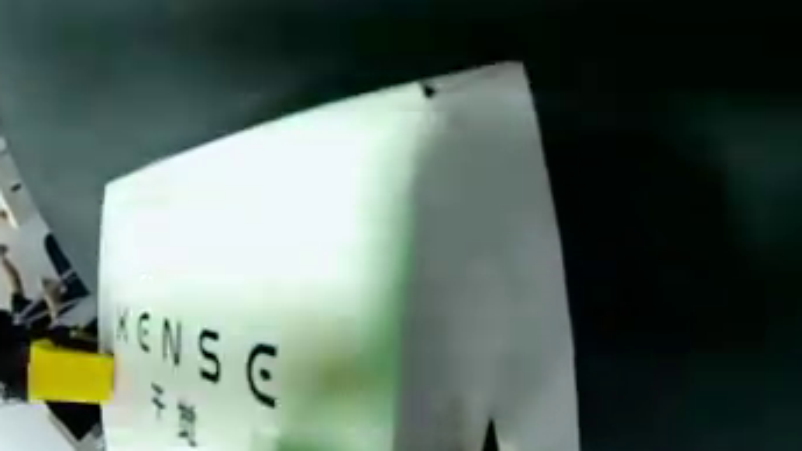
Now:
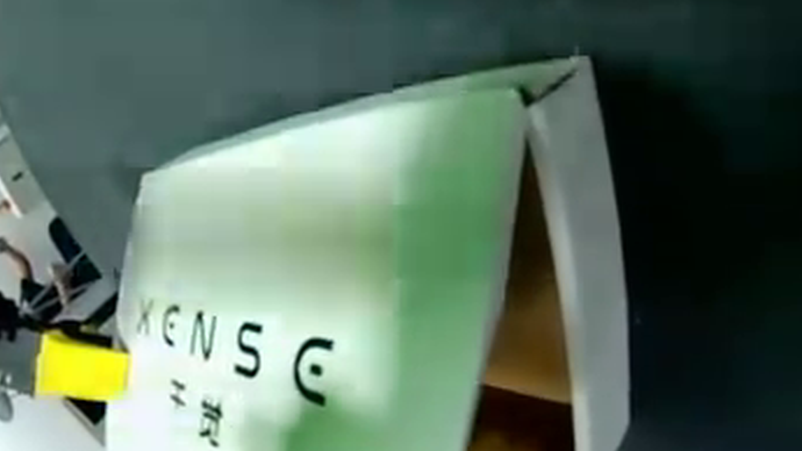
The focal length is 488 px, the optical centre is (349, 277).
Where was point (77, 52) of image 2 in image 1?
[67, 64]
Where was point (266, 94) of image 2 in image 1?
[230, 110]
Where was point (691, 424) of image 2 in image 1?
out of view
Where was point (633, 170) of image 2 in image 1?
[576, 185]
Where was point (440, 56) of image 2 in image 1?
[385, 71]
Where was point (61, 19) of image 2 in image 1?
[54, 31]
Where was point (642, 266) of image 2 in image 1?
[590, 286]
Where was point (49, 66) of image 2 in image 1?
[42, 77]
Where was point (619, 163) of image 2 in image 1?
[561, 178]
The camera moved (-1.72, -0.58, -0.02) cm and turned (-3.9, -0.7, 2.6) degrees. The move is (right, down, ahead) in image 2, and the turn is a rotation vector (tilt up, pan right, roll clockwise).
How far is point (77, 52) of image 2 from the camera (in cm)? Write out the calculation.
Same point in image 1: (67, 64)
Lens distortion: too large to triangulate
Depth by eye ≈ 27.6 cm
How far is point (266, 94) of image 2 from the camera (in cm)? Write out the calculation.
Same point in image 1: (230, 110)
Lens distortion: too large to triangulate
Depth by eye ≈ 18.7 cm
